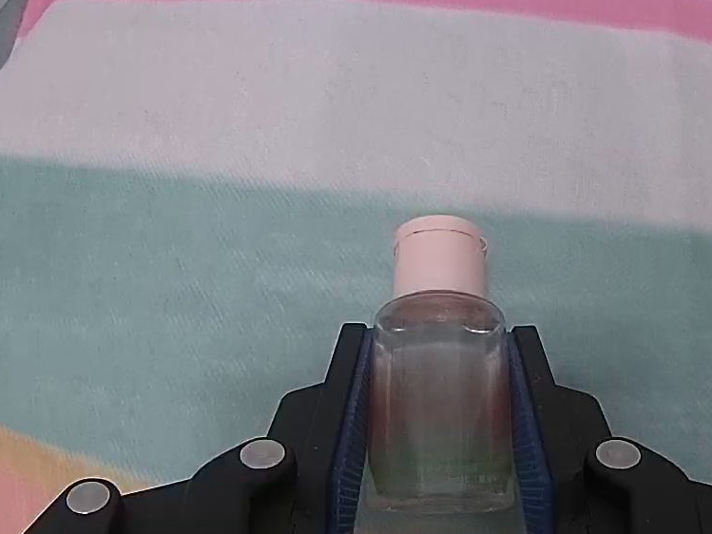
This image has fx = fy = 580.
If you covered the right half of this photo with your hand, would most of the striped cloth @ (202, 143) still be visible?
yes
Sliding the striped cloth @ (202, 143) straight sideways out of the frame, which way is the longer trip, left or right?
right
